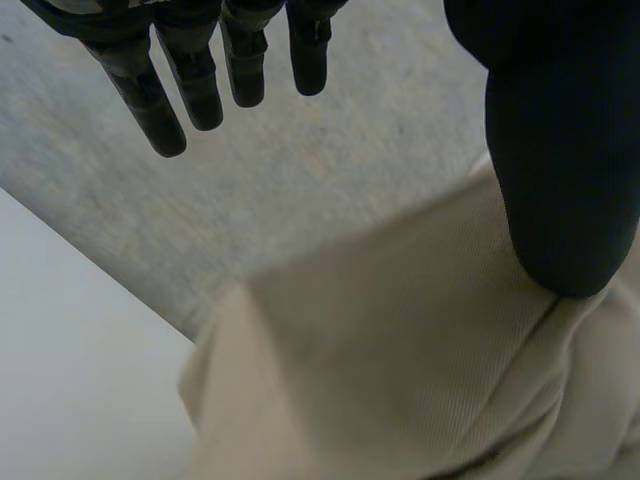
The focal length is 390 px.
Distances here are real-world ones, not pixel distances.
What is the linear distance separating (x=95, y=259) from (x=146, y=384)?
17.8 centimetres

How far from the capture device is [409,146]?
0.487 metres

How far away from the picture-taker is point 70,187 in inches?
16.96

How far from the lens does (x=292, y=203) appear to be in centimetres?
47.2

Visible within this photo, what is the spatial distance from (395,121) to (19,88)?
0.416 meters

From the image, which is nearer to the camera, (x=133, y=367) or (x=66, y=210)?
(x=133, y=367)

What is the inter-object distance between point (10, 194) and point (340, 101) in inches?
14.94

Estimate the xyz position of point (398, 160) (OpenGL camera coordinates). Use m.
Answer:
(0.096, 0.103, -0.486)

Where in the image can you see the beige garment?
(400, 350)

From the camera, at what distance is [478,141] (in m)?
0.500

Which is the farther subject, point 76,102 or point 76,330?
point 76,102

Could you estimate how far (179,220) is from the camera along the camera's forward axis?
45.4 cm

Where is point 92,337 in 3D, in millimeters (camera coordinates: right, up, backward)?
(-199, -82, -340)

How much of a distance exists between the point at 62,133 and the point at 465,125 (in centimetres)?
47.0

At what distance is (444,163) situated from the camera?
1.628 ft

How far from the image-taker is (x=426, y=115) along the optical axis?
48.5cm

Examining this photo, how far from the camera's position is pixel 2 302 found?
0.304 meters
